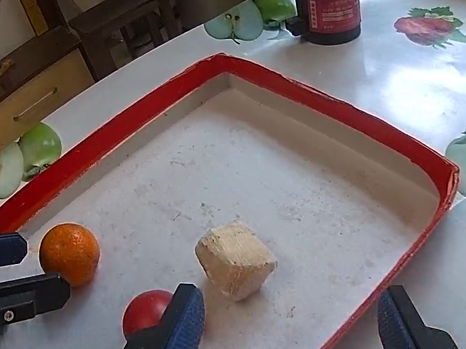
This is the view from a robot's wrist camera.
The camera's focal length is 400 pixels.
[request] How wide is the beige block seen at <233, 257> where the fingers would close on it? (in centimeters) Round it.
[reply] ~4 cm
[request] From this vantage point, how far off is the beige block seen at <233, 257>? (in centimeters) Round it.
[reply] ~17 cm
